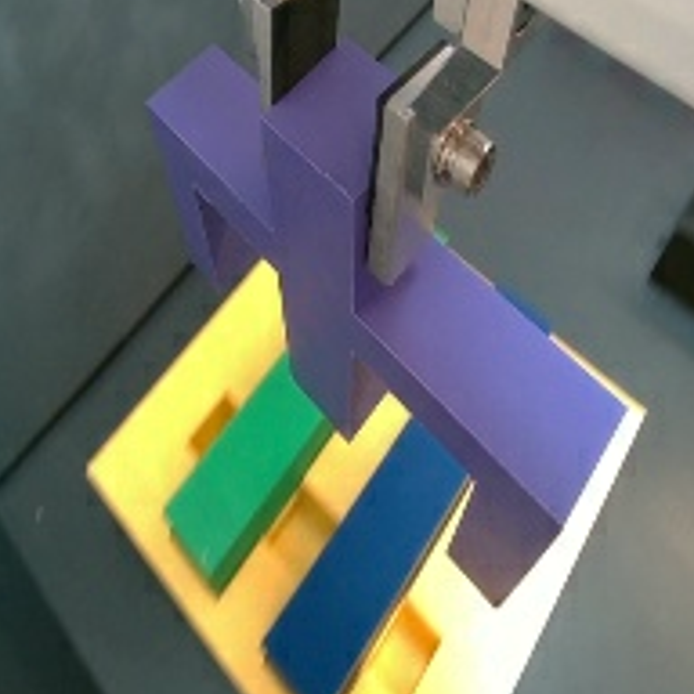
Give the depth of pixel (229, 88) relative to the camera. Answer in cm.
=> It's roughly 19.5 centimeters from the lens.
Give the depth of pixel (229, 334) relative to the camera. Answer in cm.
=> It's roughly 35.7 centimeters from the lens.
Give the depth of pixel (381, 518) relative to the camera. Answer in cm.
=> It's roughly 28.6 centimeters from the lens.
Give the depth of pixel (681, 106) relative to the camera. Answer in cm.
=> It's roughly 50.6 centimeters from the lens.
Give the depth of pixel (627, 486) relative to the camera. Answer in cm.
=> It's roughly 37.7 centimeters from the lens.
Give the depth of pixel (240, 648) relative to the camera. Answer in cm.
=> It's roughly 28.8 centimeters from the lens.
